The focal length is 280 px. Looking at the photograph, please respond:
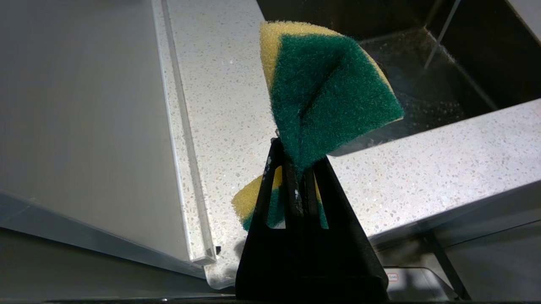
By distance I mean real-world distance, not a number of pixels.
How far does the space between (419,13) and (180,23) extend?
0.618m

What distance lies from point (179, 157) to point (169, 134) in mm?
30

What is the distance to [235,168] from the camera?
342mm

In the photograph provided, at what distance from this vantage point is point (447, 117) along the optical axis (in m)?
0.639

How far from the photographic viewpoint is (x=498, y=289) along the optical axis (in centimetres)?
80.3

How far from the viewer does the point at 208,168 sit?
342mm

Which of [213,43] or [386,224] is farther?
[213,43]

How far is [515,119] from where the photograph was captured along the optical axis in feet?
1.230

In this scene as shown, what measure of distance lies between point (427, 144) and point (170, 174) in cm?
31.6

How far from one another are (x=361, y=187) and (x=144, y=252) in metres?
0.238

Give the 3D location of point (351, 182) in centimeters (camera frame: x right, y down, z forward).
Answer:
(9.6, 3.2, 32.6)

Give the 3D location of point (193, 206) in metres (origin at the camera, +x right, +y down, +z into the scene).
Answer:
(-0.077, 0.050, 0.273)

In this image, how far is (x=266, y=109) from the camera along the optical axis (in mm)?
384

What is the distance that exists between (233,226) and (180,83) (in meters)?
0.216

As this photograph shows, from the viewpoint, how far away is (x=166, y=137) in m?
0.291

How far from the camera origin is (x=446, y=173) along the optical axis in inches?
13.04

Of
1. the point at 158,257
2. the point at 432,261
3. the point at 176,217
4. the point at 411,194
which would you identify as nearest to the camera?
the point at 158,257

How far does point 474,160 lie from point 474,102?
1.322ft

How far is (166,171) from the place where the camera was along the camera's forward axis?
261 mm

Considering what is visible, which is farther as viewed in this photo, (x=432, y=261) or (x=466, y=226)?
(x=432, y=261)

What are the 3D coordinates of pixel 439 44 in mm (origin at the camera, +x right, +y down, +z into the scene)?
(453, -301, 729)

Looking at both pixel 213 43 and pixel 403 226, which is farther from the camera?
pixel 213 43

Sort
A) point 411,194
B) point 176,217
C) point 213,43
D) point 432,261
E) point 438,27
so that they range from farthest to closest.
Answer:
point 432,261 > point 438,27 > point 213,43 > point 411,194 > point 176,217
